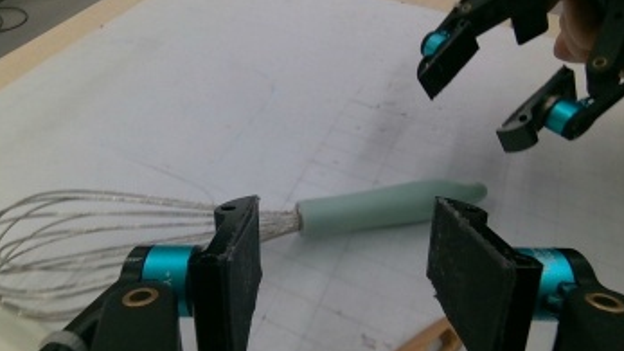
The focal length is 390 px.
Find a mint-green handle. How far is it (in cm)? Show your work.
Location: (398, 204)
Edges: (390, 187), (395, 224)
Size in the image = sqrt((395 - 390)^2 + (224 - 187)^2) = 37 px
Real size ≈ 2.3 cm
Distance = focal length * real size / size in the image = 390 * 2.3 / 37 = 24.2 cm
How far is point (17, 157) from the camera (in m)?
0.270
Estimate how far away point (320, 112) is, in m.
0.311
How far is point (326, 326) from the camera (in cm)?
20.4
